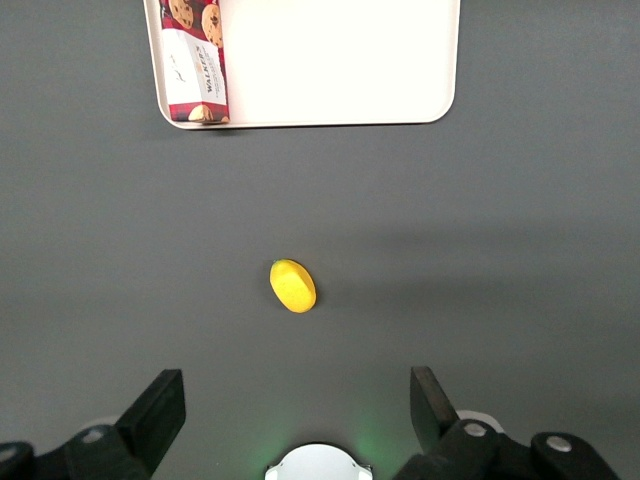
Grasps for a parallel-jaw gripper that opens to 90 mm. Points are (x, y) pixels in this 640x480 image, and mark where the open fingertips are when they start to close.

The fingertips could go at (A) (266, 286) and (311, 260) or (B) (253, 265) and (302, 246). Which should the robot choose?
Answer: A

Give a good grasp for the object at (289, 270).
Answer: [[268, 293], [323, 273]]

